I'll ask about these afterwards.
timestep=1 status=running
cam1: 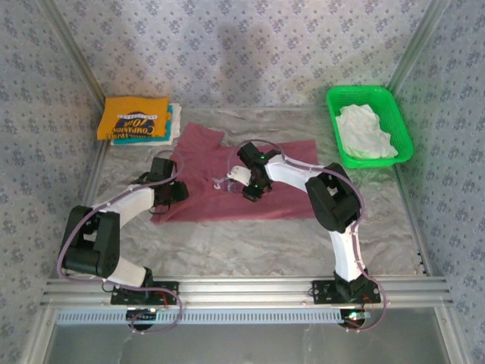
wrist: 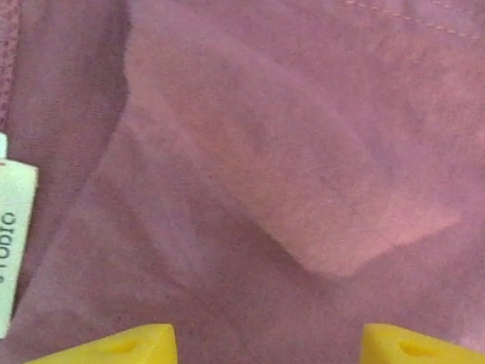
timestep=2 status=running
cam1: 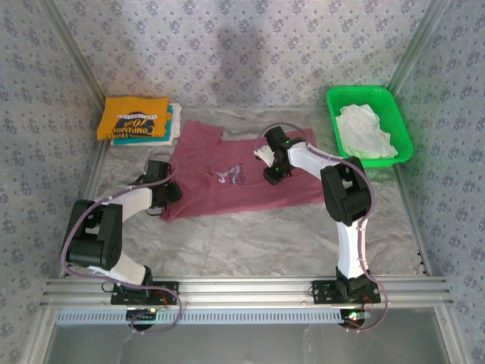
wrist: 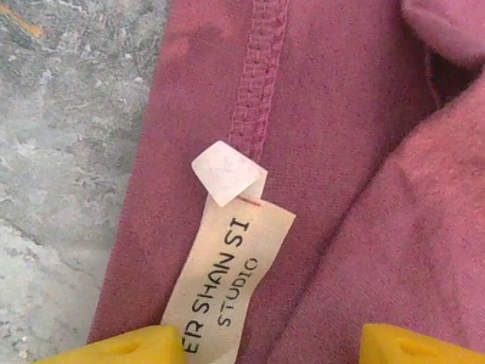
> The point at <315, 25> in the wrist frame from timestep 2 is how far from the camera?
93 mm
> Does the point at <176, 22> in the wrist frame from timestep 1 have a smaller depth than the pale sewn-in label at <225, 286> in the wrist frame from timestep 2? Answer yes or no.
no
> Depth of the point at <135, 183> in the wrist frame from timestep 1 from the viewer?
113 mm
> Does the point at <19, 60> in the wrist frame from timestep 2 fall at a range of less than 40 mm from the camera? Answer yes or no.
no
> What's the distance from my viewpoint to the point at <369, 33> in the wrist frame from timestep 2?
96 mm
